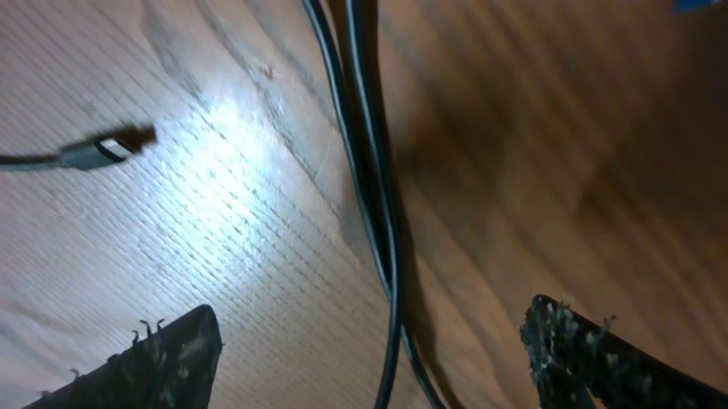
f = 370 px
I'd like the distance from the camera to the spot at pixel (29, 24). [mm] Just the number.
121
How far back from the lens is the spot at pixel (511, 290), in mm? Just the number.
135
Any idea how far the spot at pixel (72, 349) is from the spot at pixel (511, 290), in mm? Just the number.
211
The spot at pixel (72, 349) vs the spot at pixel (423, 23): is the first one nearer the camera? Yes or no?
No
